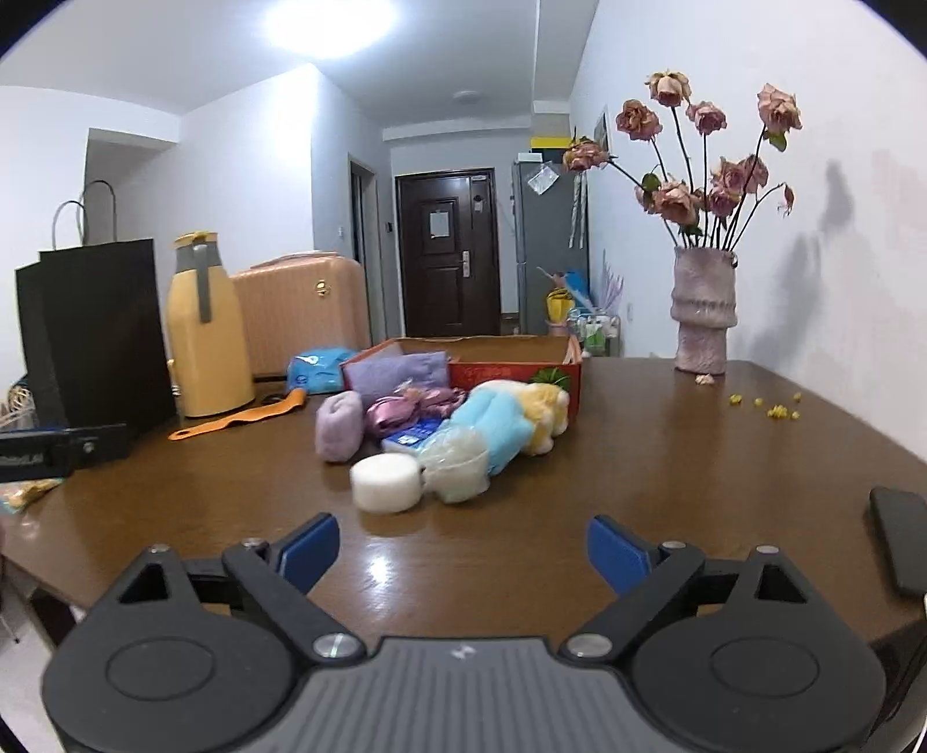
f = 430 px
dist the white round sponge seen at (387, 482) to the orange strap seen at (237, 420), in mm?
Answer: 375
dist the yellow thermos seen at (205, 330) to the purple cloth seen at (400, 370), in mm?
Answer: 347
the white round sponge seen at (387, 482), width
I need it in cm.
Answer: 6.0
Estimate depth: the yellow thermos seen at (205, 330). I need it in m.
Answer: 0.591
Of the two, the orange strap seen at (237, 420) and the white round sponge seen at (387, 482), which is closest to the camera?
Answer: white round sponge
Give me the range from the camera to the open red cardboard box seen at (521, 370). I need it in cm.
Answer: 53.7
